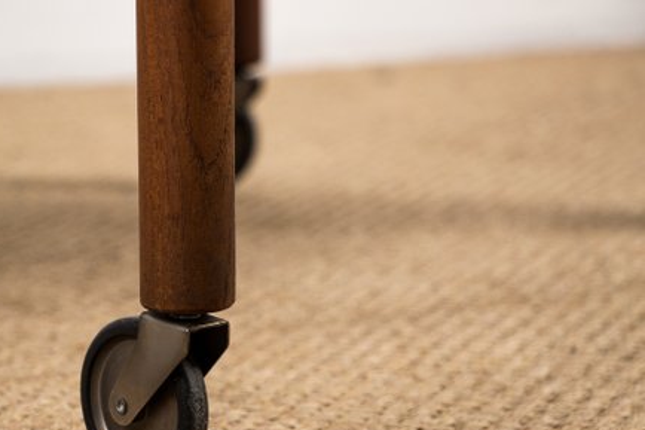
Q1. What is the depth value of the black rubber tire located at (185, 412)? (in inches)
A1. about 29.5 inches

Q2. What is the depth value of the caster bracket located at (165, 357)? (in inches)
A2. about 29.5 inches

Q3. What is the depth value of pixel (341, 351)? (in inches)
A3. about 36.9 inches

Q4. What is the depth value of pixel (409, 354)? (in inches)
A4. about 36.7 inches

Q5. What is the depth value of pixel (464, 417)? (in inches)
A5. about 33.5 inches

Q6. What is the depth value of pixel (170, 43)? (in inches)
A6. about 28.6 inches

